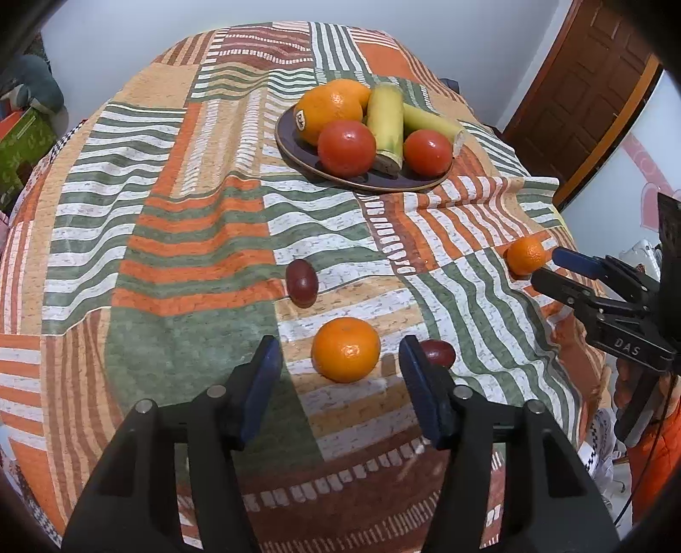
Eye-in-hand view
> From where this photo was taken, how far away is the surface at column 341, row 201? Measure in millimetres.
It's roughly 202 millimetres from the lens.
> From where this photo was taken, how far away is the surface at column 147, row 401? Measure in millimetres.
It's roughly 60 millimetres from the lens.
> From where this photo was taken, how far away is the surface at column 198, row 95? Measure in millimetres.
It's roughly 266 millimetres from the lens.
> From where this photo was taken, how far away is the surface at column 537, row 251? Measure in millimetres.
It's roughly 177 millimetres from the lens.
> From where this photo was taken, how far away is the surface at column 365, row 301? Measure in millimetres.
It's roughly 157 millimetres from the lens.
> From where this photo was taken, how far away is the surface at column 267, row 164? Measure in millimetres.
It's roughly 217 millimetres from the lens.
